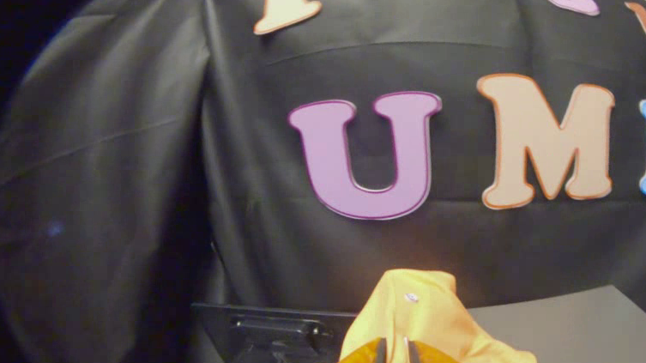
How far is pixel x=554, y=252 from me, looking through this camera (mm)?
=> 454
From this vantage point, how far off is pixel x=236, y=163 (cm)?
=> 65.9
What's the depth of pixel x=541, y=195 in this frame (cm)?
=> 44.5
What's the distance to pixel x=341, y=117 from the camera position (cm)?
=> 56.2
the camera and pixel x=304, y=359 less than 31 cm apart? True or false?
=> false
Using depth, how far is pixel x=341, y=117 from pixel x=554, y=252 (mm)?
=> 588
